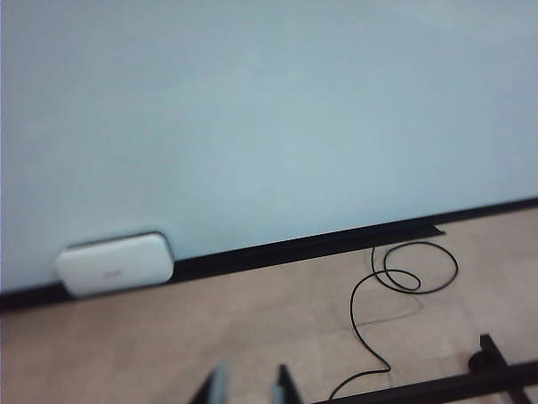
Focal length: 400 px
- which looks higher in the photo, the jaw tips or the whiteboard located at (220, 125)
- The whiteboard located at (220, 125) is higher in the photo.
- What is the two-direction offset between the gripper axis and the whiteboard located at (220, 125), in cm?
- Shift 7.2 cm left and 6.4 cm down.
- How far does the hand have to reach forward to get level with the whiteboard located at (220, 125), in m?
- Approximately 0.350 m.
